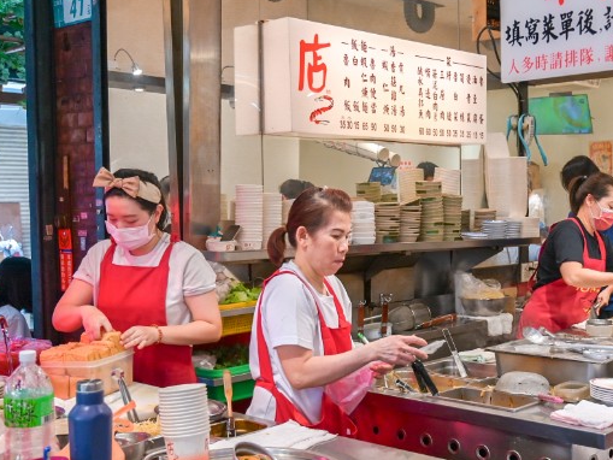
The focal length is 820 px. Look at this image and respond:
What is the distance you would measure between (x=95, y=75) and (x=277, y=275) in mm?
1929

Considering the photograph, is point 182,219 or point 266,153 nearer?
point 182,219

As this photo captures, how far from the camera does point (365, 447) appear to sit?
85.3 inches

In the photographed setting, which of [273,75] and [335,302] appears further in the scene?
[273,75]

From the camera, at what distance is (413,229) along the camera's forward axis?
520 cm

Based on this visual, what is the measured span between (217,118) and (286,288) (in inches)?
77.8

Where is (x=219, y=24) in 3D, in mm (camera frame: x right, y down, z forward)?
(-442, -1071, 4393)

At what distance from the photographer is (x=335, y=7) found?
237 inches

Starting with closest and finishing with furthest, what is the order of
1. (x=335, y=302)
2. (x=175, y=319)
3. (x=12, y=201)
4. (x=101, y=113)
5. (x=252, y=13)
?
1. (x=335, y=302)
2. (x=175, y=319)
3. (x=101, y=113)
4. (x=252, y=13)
5. (x=12, y=201)

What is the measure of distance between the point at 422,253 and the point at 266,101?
5.57ft

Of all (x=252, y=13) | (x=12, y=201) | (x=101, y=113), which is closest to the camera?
(x=101, y=113)

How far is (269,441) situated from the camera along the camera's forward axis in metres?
2.20

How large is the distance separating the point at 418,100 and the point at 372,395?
2.56 metres

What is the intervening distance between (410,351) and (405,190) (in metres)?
2.95

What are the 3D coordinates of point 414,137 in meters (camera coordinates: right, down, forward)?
(0.69, -0.59, 5.19)

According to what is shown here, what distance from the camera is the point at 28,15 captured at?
4282 mm

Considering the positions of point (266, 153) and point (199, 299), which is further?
point (266, 153)

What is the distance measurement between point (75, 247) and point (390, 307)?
2.06 m

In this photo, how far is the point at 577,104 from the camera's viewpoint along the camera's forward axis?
9630 mm

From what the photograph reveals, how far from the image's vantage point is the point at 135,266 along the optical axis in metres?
3.44

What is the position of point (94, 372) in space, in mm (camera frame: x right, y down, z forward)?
(-674, 461, 2737)

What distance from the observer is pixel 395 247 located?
4.97 m

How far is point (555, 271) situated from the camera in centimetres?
438
